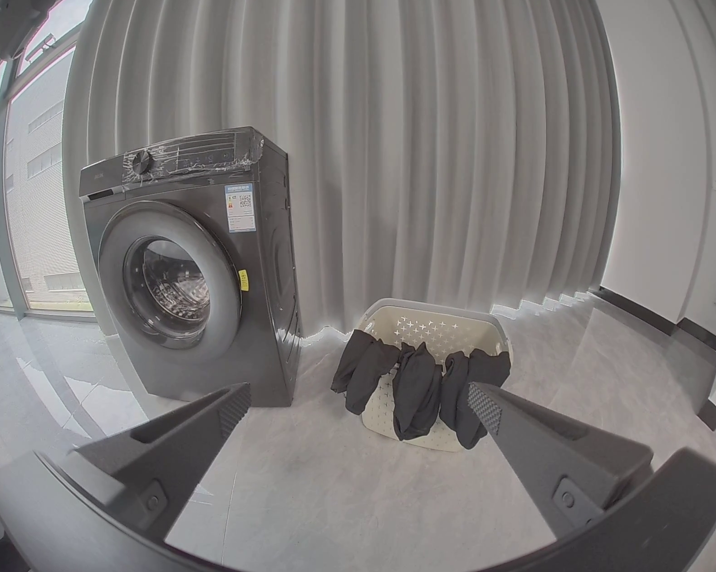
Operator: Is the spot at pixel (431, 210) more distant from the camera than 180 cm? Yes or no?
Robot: no
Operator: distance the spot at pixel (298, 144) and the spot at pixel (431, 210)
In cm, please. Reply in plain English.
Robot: The spot at pixel (298, 144) and the spot at pixel (431, 210) sit about 62.6 cm from each other.
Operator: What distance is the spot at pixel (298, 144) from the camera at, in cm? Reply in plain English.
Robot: Along the camera's viewing axis, the spot at pixel (298, 144) is 80.2 cm out.
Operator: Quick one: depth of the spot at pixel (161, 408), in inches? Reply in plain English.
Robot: The spot at pixel (161, 408) has a depth from the camera of 26.4 in.
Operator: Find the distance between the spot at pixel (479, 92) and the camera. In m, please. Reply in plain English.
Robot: The camera is separated from the spot at pixel (479, 92) by 0.779 m.
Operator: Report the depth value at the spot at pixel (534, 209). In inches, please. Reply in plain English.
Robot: From the viewpoint of this photo, the spot at pixel (534, 209) is 41.3 in away.
